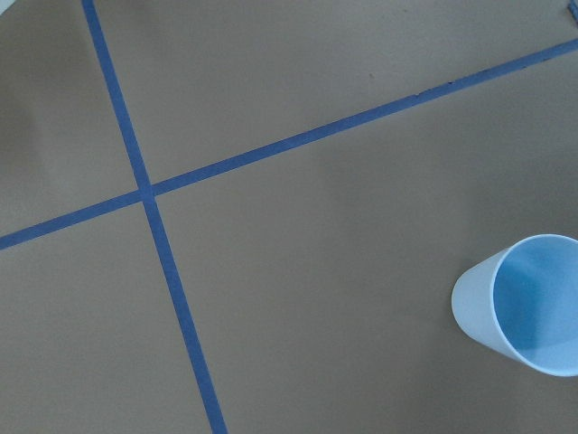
* **point 313,110 depth from viewpoint:** 34.4 centimetres
* **distance from camera to point 239,329:** 30.8 centimetres
* **sensor-to-point 254,215 distance:** 32.6 centimetres
* **range to point 572,392:** 30.0 centimetres
